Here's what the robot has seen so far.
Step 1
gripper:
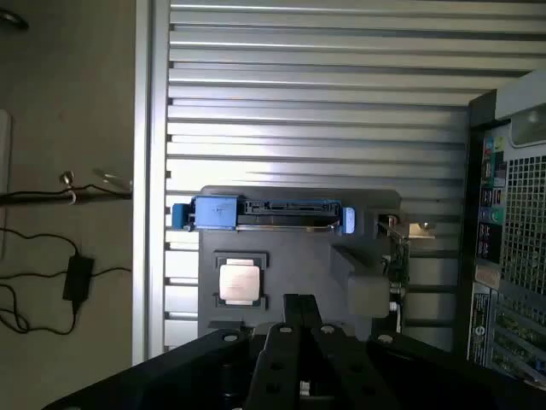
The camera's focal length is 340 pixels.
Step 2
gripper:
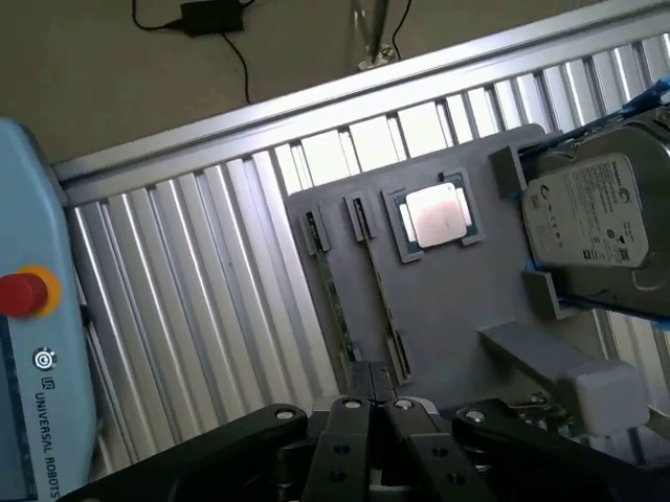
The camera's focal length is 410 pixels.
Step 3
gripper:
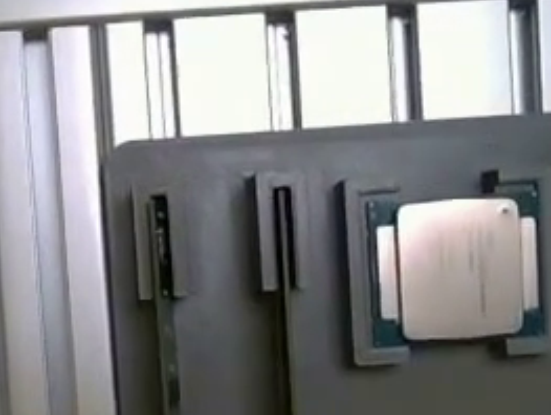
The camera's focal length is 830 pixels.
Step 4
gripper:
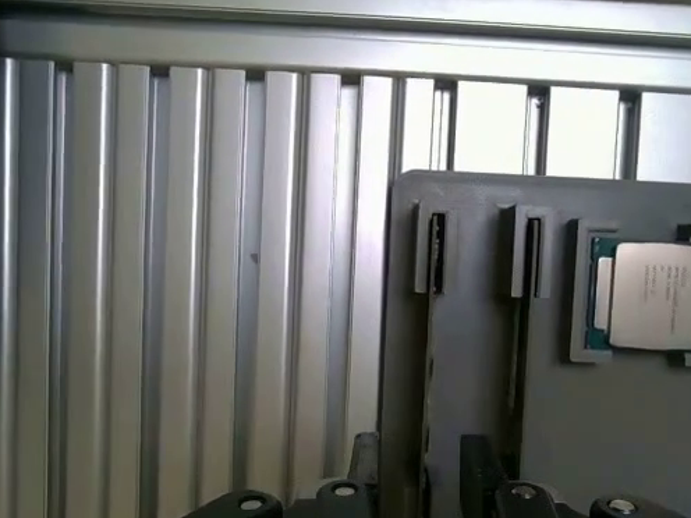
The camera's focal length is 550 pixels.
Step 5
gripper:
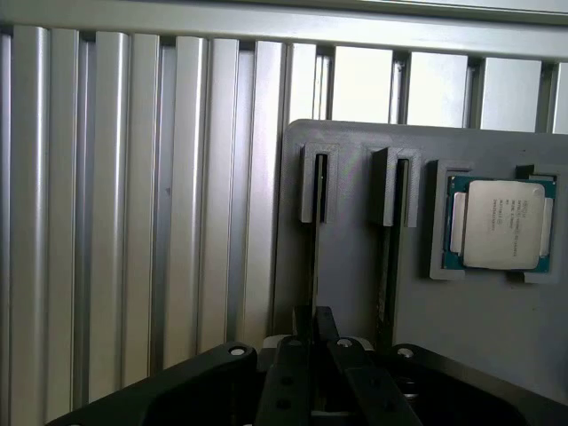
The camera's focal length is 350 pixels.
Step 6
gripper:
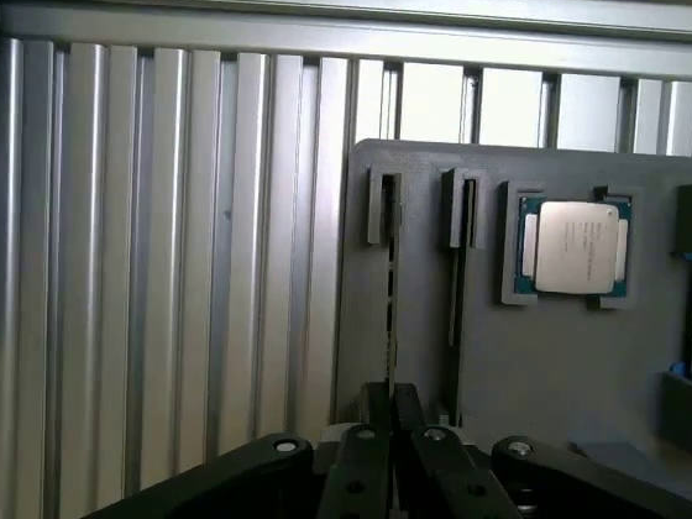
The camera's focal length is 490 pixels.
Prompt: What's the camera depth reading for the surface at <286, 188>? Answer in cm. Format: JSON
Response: {"answer_cm": 24.1}

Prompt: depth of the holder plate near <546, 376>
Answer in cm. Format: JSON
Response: {"answer_cm": 23.8}

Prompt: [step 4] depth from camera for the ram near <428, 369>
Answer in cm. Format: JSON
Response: {"answer_cm": 21.6}

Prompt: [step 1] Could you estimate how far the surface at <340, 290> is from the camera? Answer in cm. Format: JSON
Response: {"answer_cm": 36.5}

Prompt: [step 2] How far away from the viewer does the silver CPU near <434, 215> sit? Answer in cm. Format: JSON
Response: {"answer_cm": 30.5}

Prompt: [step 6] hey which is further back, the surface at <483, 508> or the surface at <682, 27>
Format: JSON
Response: {"answer": "surface at <682, 27>"}

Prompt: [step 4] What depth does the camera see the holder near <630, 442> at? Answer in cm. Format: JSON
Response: {"answer_cm": 22.1}

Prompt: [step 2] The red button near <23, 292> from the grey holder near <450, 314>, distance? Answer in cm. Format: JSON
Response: {"answer_cm": 30.2}

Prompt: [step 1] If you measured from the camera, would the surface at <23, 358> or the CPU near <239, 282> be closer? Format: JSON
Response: {"answer": "CPU near <239, 282>"}

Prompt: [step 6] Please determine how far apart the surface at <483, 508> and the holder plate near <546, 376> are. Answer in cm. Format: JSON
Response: {"answer_cm": 17.9}

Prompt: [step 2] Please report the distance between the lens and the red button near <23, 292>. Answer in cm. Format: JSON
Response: {"answer_cm": 27.0}

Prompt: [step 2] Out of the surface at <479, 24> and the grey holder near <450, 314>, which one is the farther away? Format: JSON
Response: {"answer": "surface at <479, 24>"}

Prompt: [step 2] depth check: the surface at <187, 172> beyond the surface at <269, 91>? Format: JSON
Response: {"answer": false}

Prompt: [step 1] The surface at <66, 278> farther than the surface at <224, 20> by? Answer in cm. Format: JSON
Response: {"answer_cm": 86.5}

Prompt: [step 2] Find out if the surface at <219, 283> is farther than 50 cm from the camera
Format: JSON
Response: {"answer": false}

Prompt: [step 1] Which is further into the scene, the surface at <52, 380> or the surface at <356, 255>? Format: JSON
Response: {"answer": "surface at <52, 380>"}

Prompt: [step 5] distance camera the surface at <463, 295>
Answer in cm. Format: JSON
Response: {"answer_cm": 17.9}

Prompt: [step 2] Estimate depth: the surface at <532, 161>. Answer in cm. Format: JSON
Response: {"answer_cm": 27.9}

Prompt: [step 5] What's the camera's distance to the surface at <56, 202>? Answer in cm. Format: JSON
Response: {"answer_cm": 17.9}

